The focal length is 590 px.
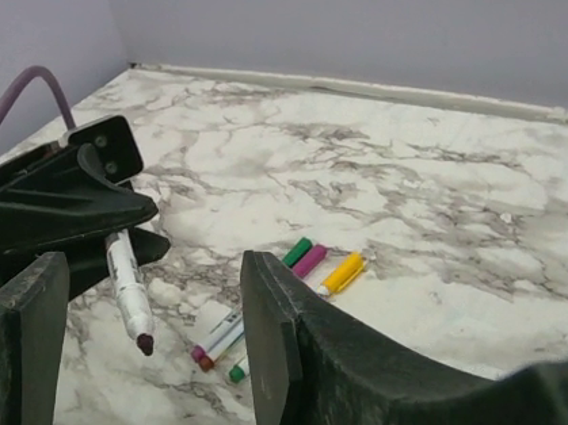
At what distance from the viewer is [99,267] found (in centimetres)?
23.5

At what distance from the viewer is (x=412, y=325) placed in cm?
42.9

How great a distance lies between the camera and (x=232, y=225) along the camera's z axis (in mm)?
543

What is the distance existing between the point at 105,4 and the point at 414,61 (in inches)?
19.05

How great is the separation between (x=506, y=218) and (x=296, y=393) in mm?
448

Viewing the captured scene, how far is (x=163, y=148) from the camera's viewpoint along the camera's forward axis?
67.4 centimetres

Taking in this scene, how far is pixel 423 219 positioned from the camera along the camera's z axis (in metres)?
0.513

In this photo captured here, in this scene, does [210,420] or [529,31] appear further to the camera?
[529,31]

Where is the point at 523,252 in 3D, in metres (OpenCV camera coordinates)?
(0.174, 0.029, 0.469)

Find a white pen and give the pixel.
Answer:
(124,282)

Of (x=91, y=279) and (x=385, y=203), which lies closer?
(x=91, y=279)

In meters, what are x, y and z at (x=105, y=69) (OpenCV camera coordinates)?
(-0.284, -0.228, 0.897)

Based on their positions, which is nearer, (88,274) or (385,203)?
(88,274)

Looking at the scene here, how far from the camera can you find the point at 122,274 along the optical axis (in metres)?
0.209

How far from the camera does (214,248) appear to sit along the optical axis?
1.714 feet

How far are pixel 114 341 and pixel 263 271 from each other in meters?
0.362

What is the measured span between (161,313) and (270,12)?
0.431m

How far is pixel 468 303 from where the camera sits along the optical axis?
0.438m
